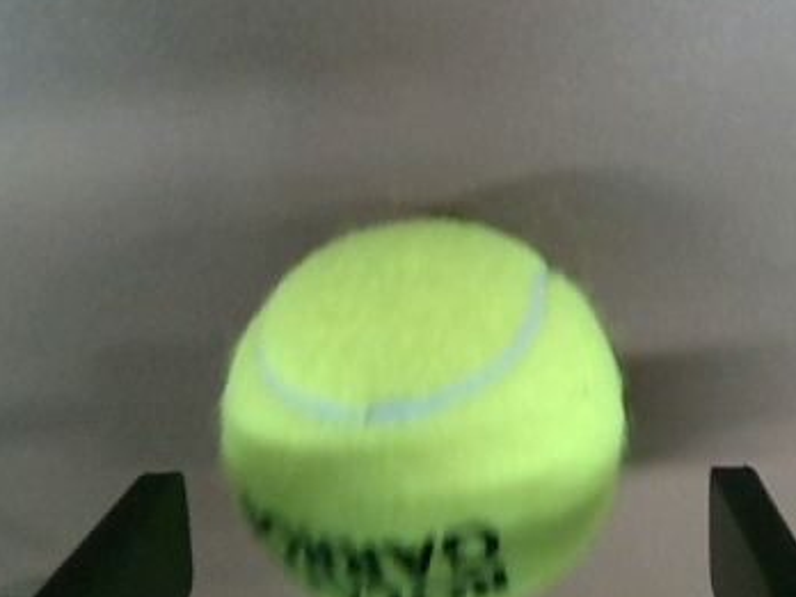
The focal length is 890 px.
Q: Sideways and up-down adjustment to point the claw at the ball located at 424,403? Give it in centimetres. Digits only. Count right and up as positive.
A: -0.2, +3.0
Q: Please tell me the depth of the ball located at 424,403 as seen from the camera. Give it in centimetres. Digits only.
A: 12.6
